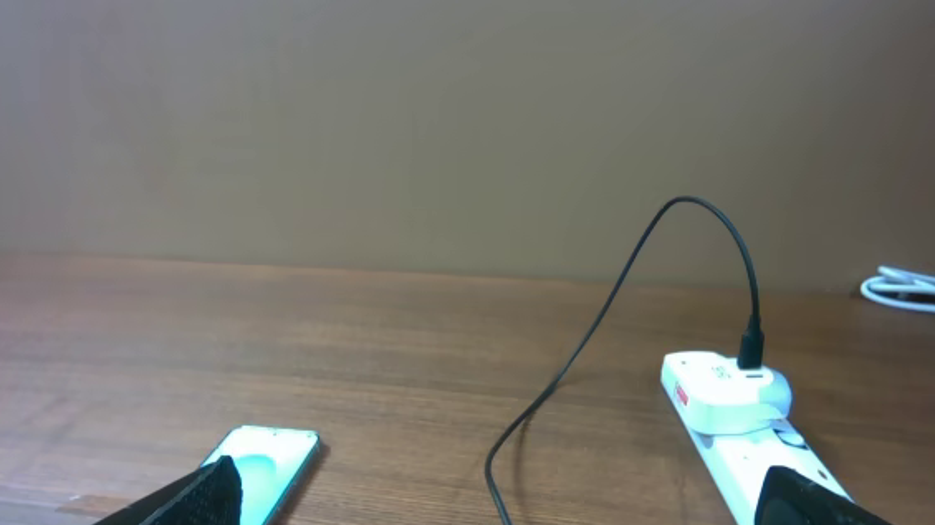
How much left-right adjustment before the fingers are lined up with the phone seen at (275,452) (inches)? left: 6.0 in
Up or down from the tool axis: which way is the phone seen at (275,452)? down
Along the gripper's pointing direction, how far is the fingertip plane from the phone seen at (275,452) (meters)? approximately 0.210 m
